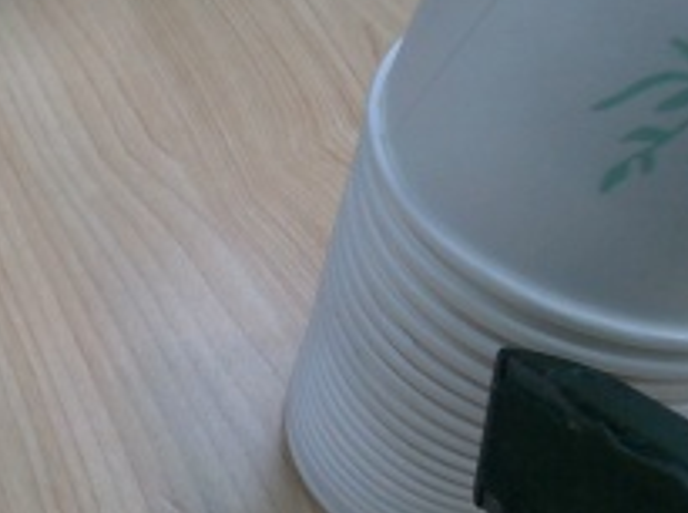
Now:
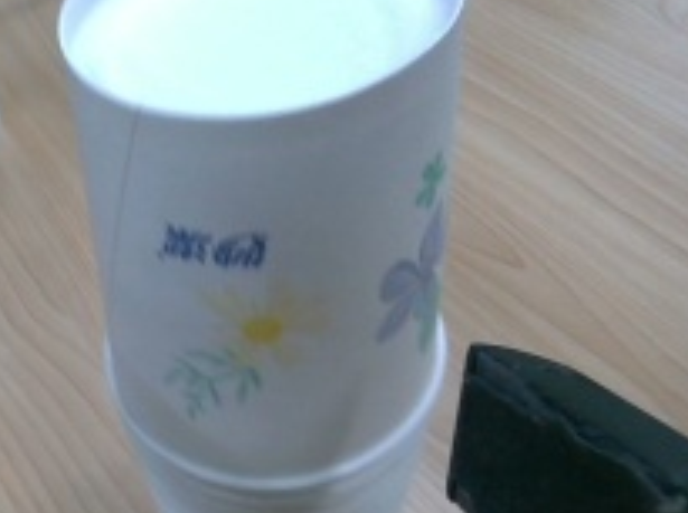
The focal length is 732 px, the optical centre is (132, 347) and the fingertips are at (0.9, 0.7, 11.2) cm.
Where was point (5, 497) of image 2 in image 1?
[78, 357]
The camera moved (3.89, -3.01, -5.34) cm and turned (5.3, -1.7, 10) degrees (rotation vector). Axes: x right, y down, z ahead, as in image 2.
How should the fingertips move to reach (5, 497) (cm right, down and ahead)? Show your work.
Same point in image 1: (78, 357)
Lens distortion: small
Corrected for the turn = (78, 357) rotated by (-5.3, 1.7, -10) degrees = (108, 432)
Shift in x = 108 - 5 = 103 px
Pixels from centre = 108 - 132 = -24 px
Depth = (focal length * move right - pixels from centre * move ahead) / shift = (732 * 3.89 - (-24) * (-5.34)) / 103 = (2847.48 - 128.16) / 103 = 2719.32 / 103 = 26.4 cm
Right of the camera = (x - centre x) * depth / focal length = (5 - 132) * 26.4 / 732 = -4.6 cm
Down from the camera = (y - centre y) * depth / focal length = (497 - 347) * 26.4 / 732 = 5.4 cm
From the fingertips = (right, down, depth) - fingertips = (-4.6, 5.4, 26.4) - (0.9, 0.7, 11.2) = (-5.5, 4.7, 15.2) cm
If I closed now, would that point be between the fingertips? no
